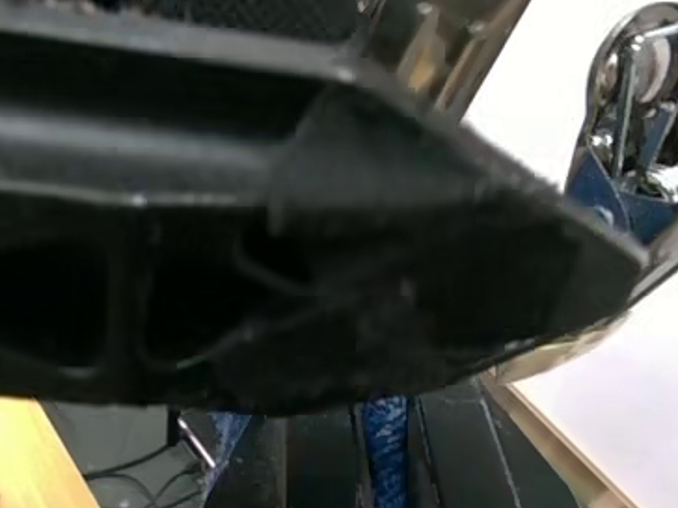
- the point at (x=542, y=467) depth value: 7.0 cm
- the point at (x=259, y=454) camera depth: 6.8 cm
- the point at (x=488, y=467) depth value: 6.8 cm
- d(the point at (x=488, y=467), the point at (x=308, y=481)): 1.7 cm
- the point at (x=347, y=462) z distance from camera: 6.8 cm
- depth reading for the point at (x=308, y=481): 6.6 cm
